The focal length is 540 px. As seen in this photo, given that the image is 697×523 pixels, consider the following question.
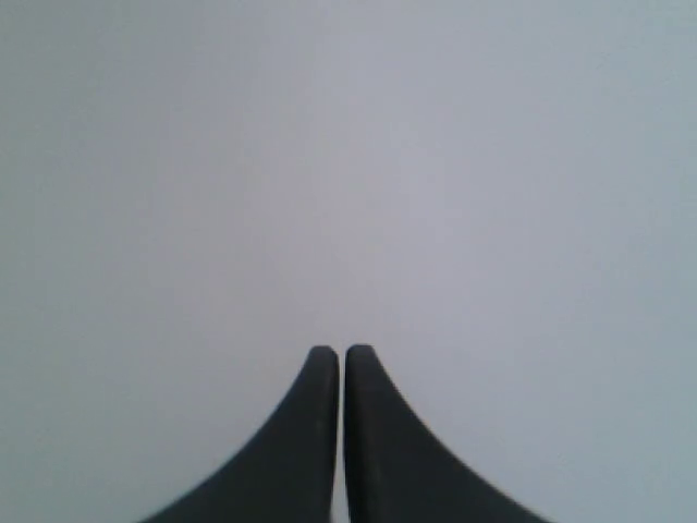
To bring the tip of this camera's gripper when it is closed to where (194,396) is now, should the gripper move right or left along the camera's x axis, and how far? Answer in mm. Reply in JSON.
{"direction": "left", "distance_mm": 85}

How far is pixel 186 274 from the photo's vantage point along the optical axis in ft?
1.03

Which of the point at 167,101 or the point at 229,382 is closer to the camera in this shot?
the point at 229,382

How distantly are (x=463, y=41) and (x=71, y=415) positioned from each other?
0.32m

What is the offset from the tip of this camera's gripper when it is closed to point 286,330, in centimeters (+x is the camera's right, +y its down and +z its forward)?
(-3.4, 2.1, 18.9)

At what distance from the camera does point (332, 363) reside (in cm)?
10.7

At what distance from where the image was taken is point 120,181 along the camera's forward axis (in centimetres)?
32.3

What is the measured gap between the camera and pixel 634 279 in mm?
313

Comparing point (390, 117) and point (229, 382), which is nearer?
point (229, 382)

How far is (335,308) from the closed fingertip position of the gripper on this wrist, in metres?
0.19

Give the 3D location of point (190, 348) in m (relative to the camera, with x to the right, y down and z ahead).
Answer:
(-0.089, 0.062, 0.307)

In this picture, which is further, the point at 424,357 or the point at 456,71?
the point at 456,71

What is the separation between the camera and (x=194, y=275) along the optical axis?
0.31 metres

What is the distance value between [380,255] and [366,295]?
0.03 meters

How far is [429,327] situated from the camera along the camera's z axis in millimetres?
309

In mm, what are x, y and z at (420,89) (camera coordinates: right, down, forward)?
(46, -92, 332)

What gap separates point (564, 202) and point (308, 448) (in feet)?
0.93

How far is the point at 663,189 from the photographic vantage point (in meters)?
0.32

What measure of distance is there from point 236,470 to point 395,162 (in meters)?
0.27

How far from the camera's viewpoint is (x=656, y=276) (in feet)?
1.03

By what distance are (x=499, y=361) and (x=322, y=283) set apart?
110 millimetres

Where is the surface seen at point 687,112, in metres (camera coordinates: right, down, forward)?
(0.207, -0.076, 0.328)

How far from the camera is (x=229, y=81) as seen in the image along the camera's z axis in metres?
0.33

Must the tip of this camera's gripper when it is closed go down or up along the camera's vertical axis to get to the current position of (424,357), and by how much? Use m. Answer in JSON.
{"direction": "down", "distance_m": 0.036}

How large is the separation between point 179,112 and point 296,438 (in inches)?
11.35
